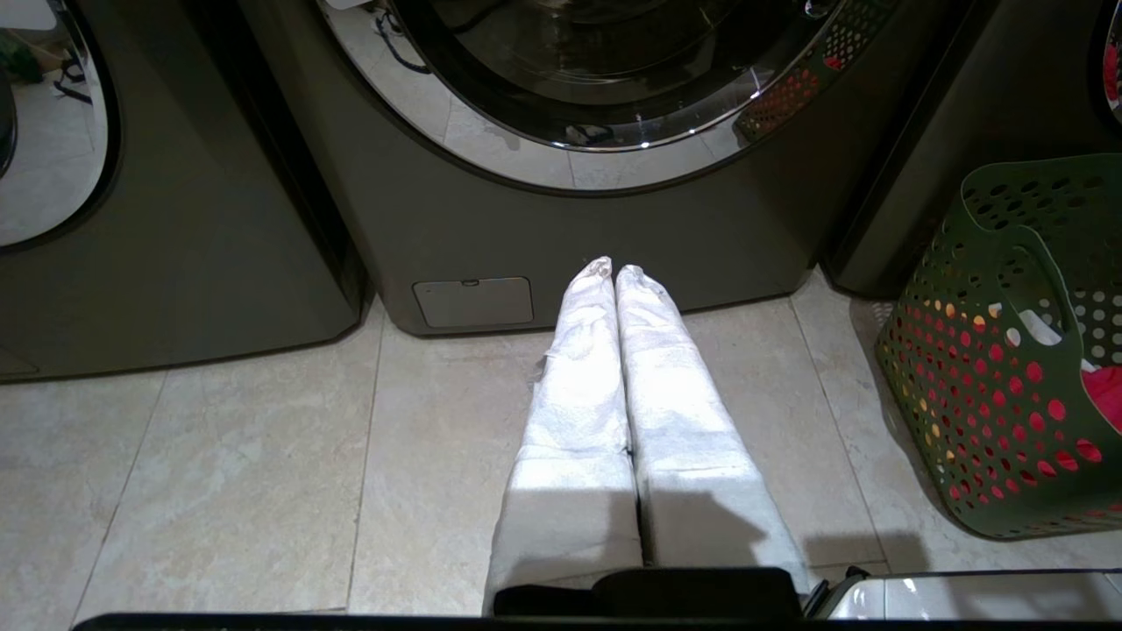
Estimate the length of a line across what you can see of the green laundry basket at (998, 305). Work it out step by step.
Real span ~ 44.2 cm
Edges: (998, 164), (998, 537)
Span in the image = 537 - 164 = 373 px
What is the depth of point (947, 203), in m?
0.75
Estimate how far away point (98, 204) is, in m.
0.61
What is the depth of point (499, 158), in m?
0.60
